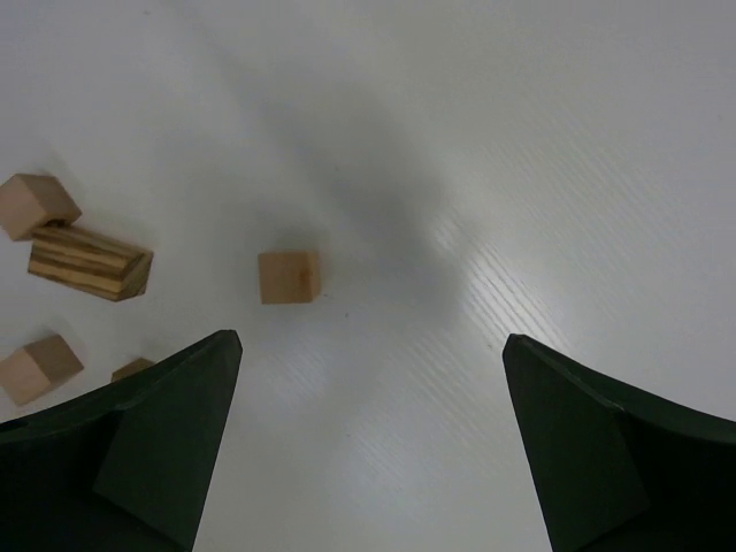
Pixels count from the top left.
Euclidean distance to the wood cube located at column 288, row 273 from fingertips = 12.1 cm
the wood block located at column 93, row 263 side relative to gripper (left/right) = left
tool tip to the wood block located at column 93, row 263 along axis = 10.2 cm
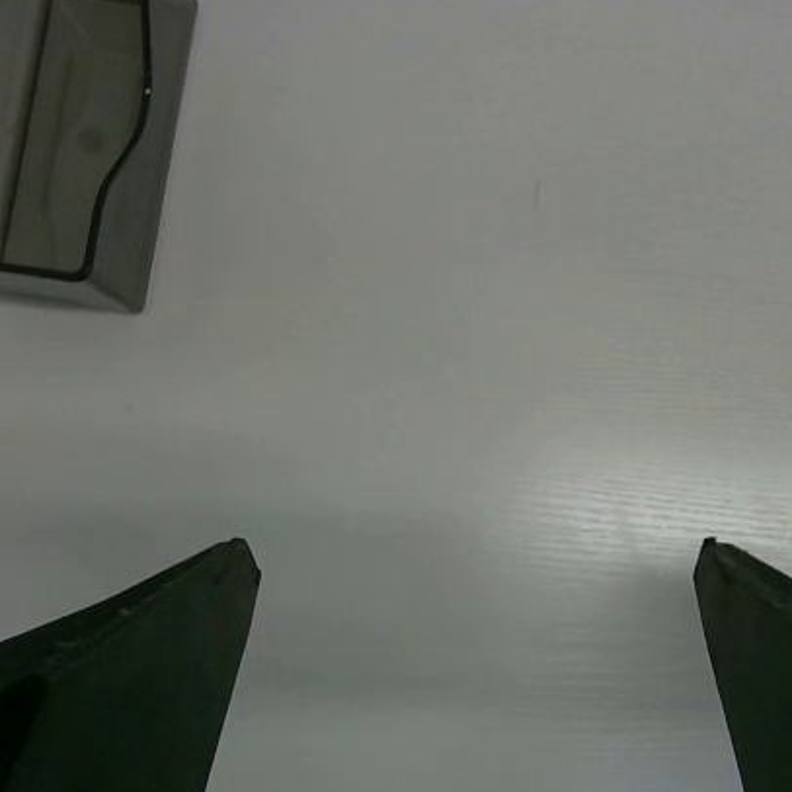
Euclidean distance to the dark grey translucent bin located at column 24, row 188 from fingertips = 31.7 cm
